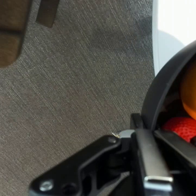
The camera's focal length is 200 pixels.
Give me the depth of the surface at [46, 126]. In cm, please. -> About 112.4 centimetres.
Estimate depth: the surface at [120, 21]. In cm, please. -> About 94.3 centimetres.
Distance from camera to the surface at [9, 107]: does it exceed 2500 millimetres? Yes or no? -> No.
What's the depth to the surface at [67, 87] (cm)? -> About 105.0 centimetres.
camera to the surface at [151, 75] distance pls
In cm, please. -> About 105.7 centimetres.
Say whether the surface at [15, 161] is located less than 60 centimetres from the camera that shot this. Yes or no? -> No.
